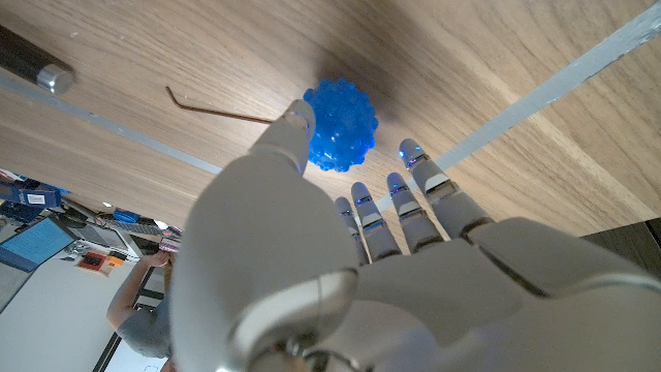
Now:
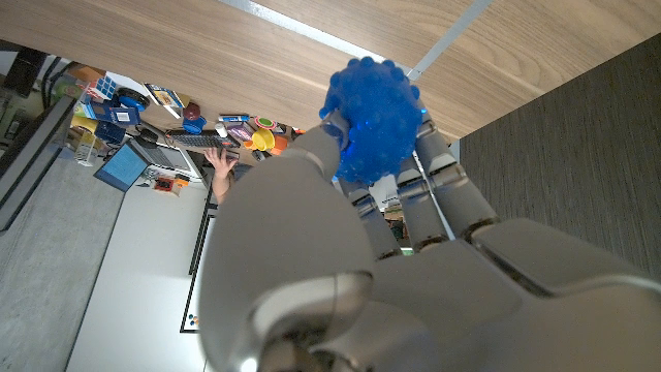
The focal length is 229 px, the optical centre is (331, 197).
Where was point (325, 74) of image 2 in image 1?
hidden
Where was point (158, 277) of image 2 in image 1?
out of view
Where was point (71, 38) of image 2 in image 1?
out of view
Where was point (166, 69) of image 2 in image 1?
[72, 177]
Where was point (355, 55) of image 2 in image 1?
hidden
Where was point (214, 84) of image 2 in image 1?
[132, 198]
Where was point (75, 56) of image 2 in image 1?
out of view
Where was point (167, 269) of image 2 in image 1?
out of view
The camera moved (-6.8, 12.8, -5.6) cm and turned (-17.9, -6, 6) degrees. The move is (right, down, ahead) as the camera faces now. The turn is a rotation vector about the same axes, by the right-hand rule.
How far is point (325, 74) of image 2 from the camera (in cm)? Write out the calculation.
In image 1: hidden, so can't triangulate
Depth by eye ≈ 42.5 cm
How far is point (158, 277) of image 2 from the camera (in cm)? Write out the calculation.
In image 1: out of view, so can't triangulate
Depth by eye ≈ 185.2 cm
